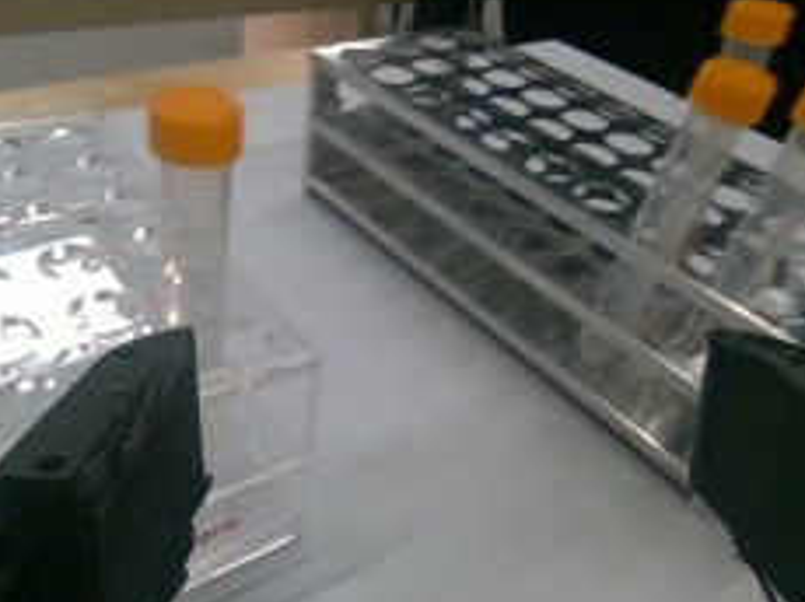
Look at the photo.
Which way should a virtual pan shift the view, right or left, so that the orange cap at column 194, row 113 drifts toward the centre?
left
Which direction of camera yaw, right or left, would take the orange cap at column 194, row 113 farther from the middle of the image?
right
